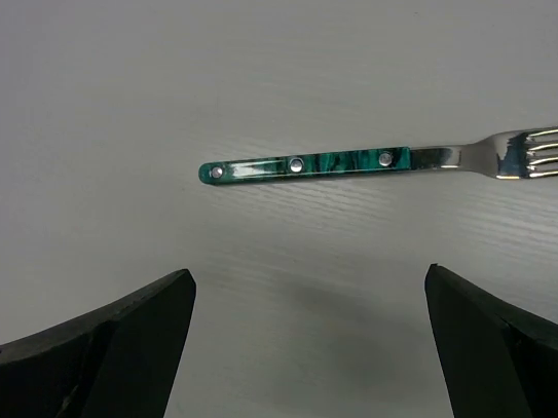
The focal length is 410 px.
- jaw tips to the fork forward along the approach axis: 0.069 m.
- L/R of the fork w.r.t. gripper: Right.
